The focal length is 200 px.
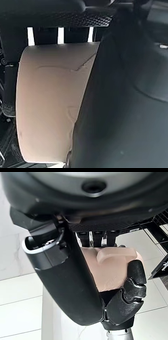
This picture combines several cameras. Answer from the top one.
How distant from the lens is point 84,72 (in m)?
0.10

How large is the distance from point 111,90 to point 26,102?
1.80 inches

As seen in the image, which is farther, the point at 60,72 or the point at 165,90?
the point at 60,72

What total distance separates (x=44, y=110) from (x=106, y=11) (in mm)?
55

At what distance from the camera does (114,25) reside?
2.80 inches

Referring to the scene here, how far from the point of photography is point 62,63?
0.333 ft

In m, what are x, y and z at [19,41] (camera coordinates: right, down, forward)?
(-0.036, -0.024, 0.110)

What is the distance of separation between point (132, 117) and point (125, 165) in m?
0.02

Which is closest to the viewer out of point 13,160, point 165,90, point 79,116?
point 165,90

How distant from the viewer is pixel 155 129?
0.07 m

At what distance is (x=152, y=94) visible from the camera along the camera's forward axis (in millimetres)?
66

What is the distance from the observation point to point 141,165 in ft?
0.25

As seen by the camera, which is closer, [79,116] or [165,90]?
[165,90]

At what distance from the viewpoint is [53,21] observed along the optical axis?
0.08 metres

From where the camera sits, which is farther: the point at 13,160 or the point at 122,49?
the point at 13,160

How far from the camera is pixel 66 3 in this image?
0.06m

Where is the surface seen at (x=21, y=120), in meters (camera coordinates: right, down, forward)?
(-0.030, 0.017, 0.098)

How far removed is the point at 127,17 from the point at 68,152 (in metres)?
0.07

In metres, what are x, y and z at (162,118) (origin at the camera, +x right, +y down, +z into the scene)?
(0.025, 0.011, 0.070)

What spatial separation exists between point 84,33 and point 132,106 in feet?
0.17

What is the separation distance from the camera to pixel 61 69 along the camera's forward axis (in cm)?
10.0

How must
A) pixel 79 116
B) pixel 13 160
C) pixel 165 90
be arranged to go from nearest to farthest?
pixel 165 90 < pixel 79 116 < pixel 13 160
